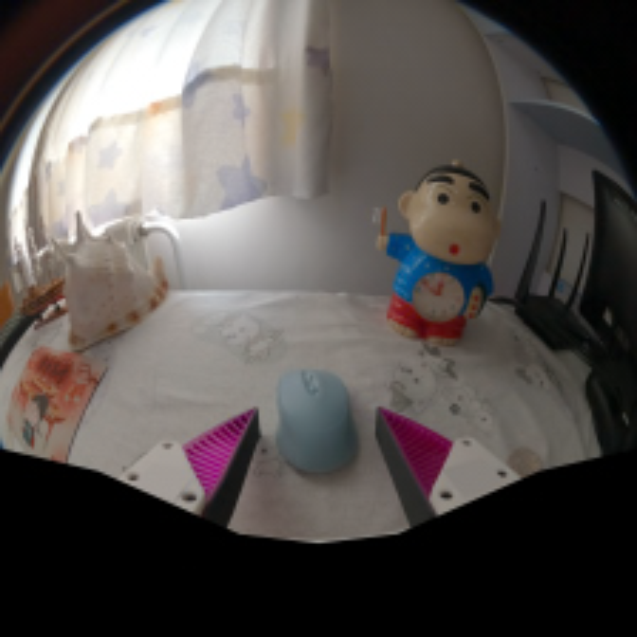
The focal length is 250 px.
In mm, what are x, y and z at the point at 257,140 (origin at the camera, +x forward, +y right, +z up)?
(412, -129, 370)

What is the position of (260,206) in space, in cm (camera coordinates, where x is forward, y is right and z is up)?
(53.7, -13.9, 26.3)

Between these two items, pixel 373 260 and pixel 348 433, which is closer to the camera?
pixel 348 433

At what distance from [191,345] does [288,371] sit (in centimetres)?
12.5

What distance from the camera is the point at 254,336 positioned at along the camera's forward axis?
0.292m

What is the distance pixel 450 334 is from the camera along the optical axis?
286 millimetres

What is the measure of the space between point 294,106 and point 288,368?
1.538 ft

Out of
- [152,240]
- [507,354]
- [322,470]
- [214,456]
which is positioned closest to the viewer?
[214,456]

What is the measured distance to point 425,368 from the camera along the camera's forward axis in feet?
0.846

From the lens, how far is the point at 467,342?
0.972 ft

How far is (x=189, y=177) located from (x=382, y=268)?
0.492 meters

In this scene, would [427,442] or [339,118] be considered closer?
[427,442]

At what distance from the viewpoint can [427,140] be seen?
1.368 feet

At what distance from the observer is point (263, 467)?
0.162 m

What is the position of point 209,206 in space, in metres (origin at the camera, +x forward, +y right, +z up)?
(0.390, -0.200, 0.203)

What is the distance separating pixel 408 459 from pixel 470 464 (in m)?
0.028

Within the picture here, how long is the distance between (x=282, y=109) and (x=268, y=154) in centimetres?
11.5

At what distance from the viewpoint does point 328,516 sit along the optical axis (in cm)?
13.2

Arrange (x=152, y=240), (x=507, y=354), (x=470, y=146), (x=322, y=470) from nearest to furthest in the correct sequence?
(x=322, y=470)
(x=507, y=354)
(x=470, y=146)
(x=152, y=240)

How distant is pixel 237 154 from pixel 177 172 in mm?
132

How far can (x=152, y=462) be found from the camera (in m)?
0.071

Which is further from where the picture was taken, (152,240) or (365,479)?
(152,240)

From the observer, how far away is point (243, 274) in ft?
2.092
